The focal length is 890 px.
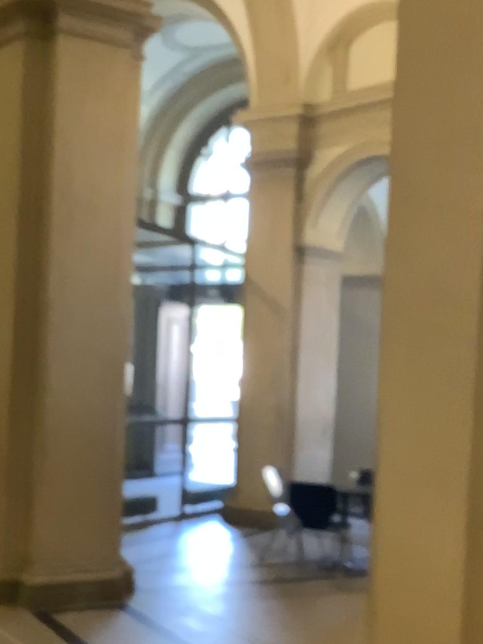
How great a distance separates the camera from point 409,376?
2.62 m

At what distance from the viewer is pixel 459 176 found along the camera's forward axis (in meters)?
2.45

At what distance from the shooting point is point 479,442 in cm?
230

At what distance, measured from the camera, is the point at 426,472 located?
2.50m

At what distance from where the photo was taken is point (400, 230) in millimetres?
2707

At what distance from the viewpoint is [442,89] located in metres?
2.58

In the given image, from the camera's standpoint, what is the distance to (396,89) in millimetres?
2854

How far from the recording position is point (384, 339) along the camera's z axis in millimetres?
2764

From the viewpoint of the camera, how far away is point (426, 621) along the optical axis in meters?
2.43
